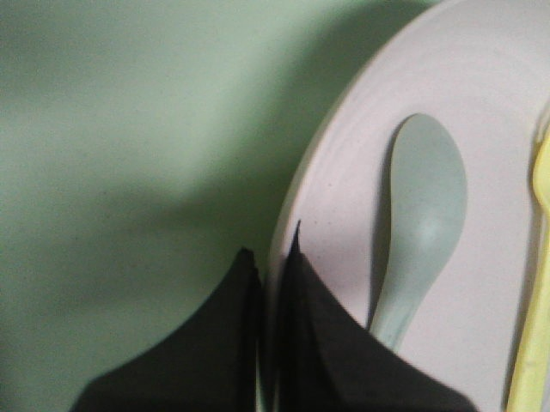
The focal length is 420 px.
The picture puts the surface at (x=412, y=14) at a depth of 20.0 cm.
Along the camera's viewing axis, the surface at (x=430, y=219) is 17.6 cm out.
In the real scene, the surface at (x=112, y=201) and the surface at (x=192, y=32) are separated by 6.3 cm, point to point.
Of the pair the surface at (x=19, y=189) and the surface at (x=192, y=32), the one farther out is the surface at (x=192, y=32).
Checking the surface at (x=112, y=201) against the surface at (x=425, y=231), the farther from the camera turns out to be the surface at (x=425, y=231).
